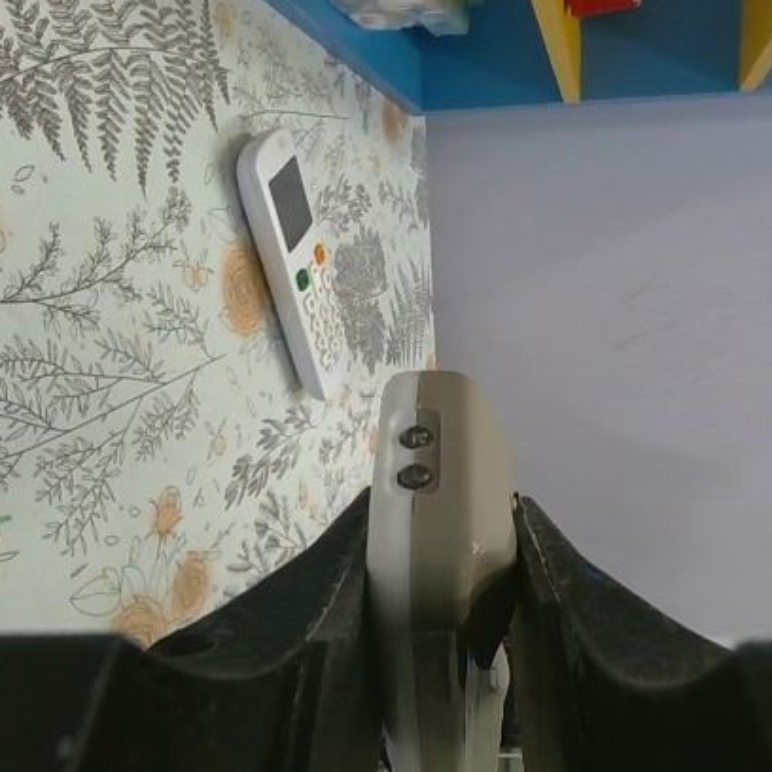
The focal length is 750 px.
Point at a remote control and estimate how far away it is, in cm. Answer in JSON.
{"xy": [277, 212], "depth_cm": 34.7}
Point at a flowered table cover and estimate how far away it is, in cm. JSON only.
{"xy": [101, 451], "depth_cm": 26.0}
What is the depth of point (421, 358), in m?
0.683
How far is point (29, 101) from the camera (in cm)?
22.5
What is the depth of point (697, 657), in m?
0.069
